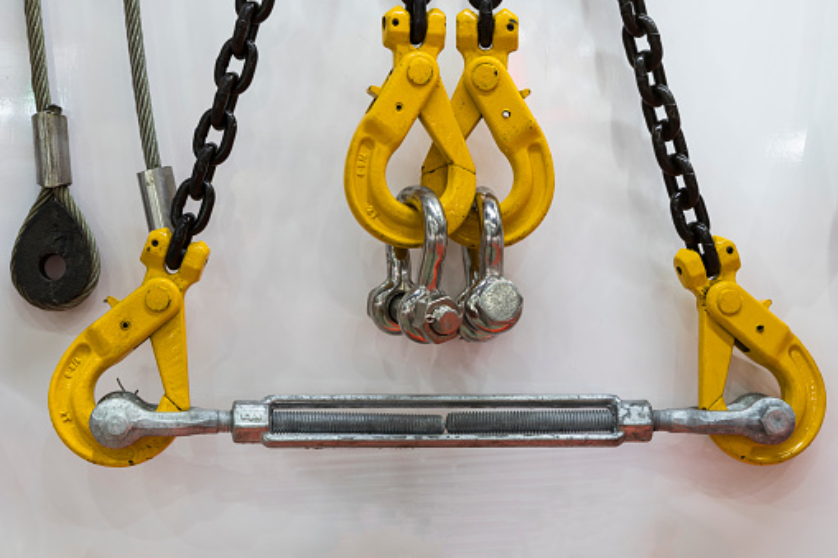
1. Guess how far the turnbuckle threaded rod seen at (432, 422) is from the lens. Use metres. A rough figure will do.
1.19 metres
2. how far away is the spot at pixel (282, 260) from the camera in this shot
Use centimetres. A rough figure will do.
128 centimetres
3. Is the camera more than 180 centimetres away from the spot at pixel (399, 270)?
No
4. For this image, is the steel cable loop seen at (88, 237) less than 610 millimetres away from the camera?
No
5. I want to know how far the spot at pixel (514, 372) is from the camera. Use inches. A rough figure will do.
51 inches
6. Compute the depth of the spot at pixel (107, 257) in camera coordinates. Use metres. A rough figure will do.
1.27 metres
